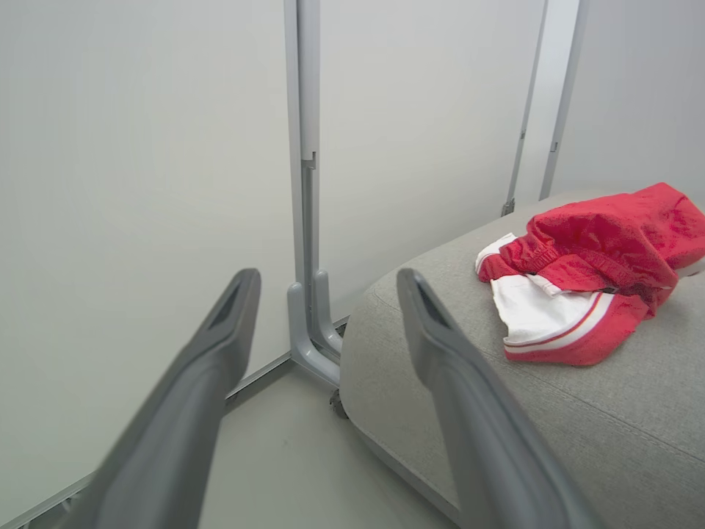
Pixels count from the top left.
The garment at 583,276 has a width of 14.7 cm.
